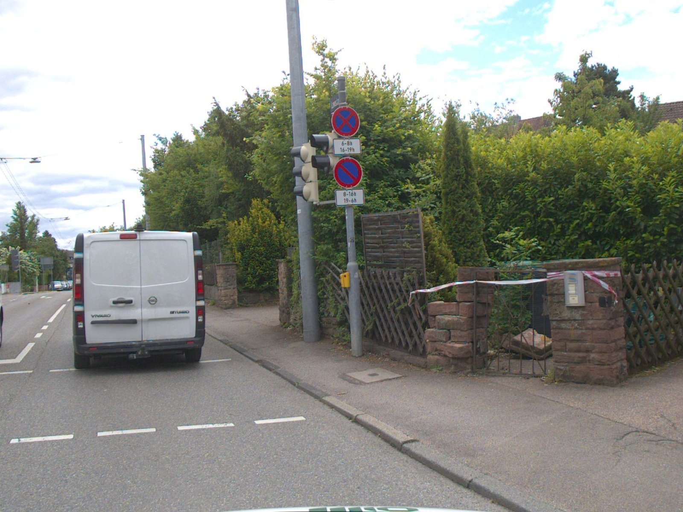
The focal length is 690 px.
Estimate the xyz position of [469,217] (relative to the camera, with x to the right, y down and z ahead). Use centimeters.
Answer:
(186, -53, 1003)

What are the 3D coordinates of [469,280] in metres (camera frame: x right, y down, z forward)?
(1.50, 0.27, 8.06)

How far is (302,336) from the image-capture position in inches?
474

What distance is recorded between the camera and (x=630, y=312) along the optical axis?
7.34 m

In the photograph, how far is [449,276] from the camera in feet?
30.5

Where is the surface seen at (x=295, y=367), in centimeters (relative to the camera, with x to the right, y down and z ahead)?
(-62, 144, 932)

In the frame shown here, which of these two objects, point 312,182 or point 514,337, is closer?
point 514,337

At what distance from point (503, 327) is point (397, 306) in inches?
60.9

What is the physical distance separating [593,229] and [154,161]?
2678 cm

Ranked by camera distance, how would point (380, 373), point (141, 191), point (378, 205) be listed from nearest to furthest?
point (380, 373), point (378, 205), point (141, 191)

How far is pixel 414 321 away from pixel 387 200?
12.4 feet

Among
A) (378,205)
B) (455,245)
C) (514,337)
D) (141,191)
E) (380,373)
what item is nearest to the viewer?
(380,373)

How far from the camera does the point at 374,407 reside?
673 centimetres

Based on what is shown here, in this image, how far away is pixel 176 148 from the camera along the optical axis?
33393 mm

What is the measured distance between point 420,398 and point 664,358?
114 inches

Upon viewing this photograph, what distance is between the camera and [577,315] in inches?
280

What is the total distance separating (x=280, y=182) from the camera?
12879 mm

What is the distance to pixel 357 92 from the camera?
38.9 ft

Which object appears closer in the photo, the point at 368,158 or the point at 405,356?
the point at 405,356

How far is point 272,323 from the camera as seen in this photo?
1521 cm

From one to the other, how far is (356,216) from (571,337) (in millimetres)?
4587

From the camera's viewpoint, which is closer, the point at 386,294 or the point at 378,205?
the point at 386,294

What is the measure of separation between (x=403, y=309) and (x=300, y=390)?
182cm
